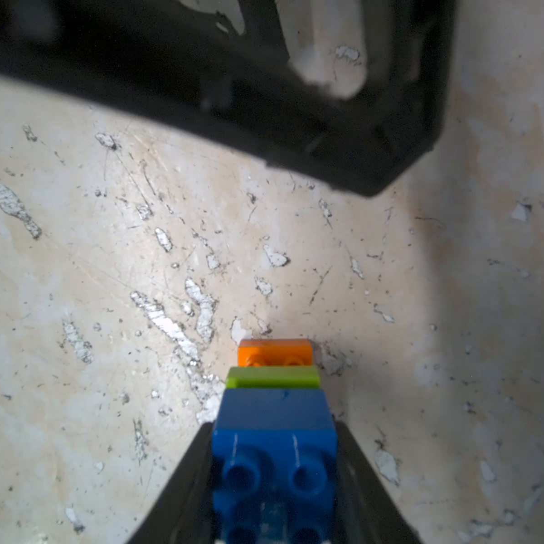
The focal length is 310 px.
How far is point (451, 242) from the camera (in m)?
0.132
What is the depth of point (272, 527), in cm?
7.4
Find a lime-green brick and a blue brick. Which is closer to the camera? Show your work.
Lime-green brick: pixel (261, 380), depth ≈ 9.7 cm
Blue brick: pixel (273, 433), depth ≈ 7.5 cm
Compare the depths: 7.5 < 9.7
Closer: blue brick
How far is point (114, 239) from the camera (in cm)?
13.7
